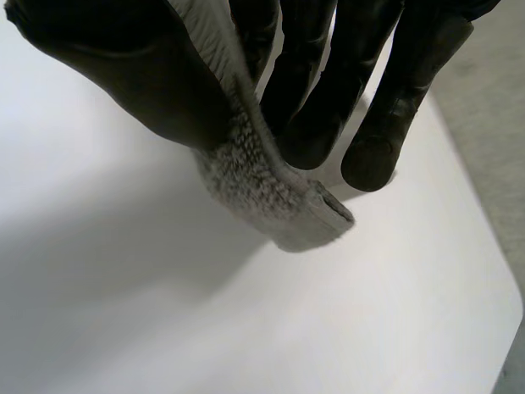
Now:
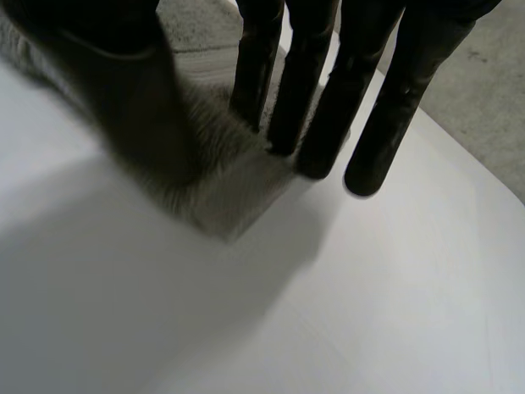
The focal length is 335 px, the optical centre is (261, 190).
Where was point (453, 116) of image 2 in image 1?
[497, 206]
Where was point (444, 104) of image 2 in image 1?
[494, 193]
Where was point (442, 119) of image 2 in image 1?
[487, 204]
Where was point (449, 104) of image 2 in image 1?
[498, 195]
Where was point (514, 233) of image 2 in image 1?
[493, 325]
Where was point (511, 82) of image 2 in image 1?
out of view
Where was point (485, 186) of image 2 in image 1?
[493, 277]
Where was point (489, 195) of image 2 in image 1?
[491, 285]
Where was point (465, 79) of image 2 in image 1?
[522, 181]
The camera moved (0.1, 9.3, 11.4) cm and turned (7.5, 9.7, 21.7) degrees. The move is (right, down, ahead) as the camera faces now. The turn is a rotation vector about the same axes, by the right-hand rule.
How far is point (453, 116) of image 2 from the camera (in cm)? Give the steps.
Same point in image 1: (497, 206)
Lens distortion: small
With the camera's turn undone = (497, 206) rotated by (-7.5, -9.7, -21.7) degrees = (420, 175)
Disparity in y = 175 - 116 = 59 px
Pixels from centre = 175 - 190 = -15 px
Depth = (focal length * move down - pixels from centre * move ahead) / disparity = (335 * 9.3 - (-15) * 11.4) / 59 = (3115.5 - (-171)) / 59 = 3286.5 / 59 = 55.7 cm
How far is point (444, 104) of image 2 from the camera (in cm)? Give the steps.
Same point in image 1: (494, 193)
Lens distortion: small
With the camera's turn undone = (494, 193) rotated by (-7.5, -9.7, -21.7) degrees = (412, 166)
Disparity in y = 166 - 104 = 62 px
Pixels from centre = 166 - 190 = -24 px
Depth = (focal length * move down - pixels from centre * move ahead) / disparity = (335 * 9.3 - (-24) * 11.4) / 62 = (3115.5 - (-273.6)) / 62 = 3389.1 / 62 = 54.7 cm
